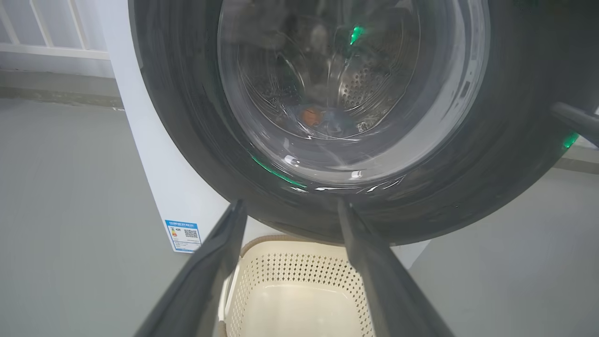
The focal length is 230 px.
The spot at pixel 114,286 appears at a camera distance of 436 millimeters.
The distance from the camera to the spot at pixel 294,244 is 448 millimeters.
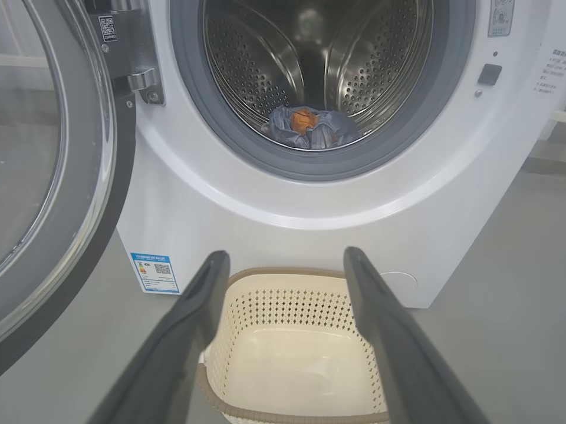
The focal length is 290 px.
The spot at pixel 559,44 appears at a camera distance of 259 millimeters.
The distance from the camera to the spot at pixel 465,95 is 311 millimeters.
